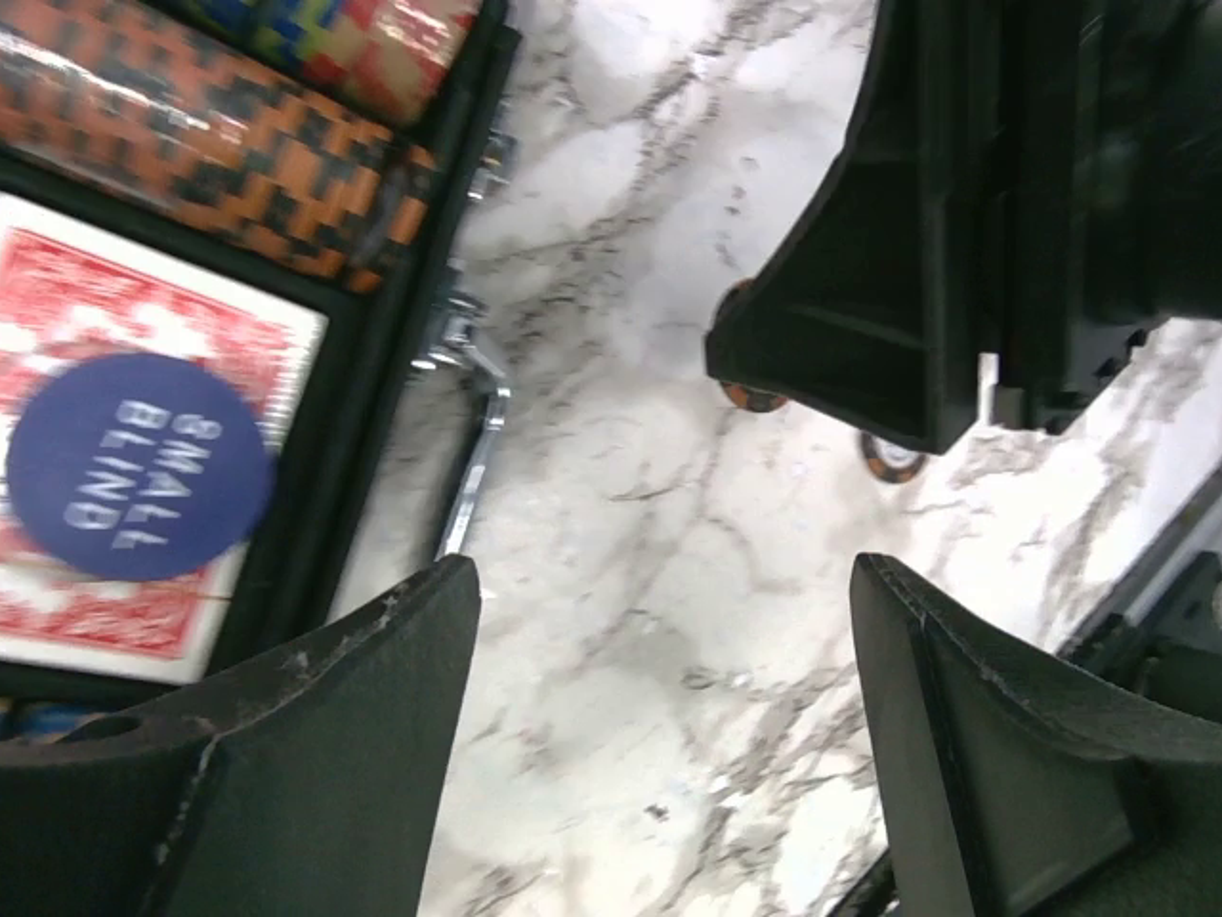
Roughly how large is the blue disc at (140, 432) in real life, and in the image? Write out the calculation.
Actual size ~ 4.8 cm
Edges: (140, 352), (140, 581)
Apparent size = 581 - 352 = 229 px
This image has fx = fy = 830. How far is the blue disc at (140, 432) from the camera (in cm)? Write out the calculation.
Depth = focal length * actual size / apparent size = 830 * 4.8 / 229 = 17.4 cm
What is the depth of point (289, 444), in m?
0.194
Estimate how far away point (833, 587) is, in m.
0.328
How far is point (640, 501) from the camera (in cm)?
27.8
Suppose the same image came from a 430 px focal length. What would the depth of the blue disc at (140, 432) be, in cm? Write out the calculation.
Depth = focal length * actual size / apparent size = 430 * 4.8 / 229 = 9.0 cm
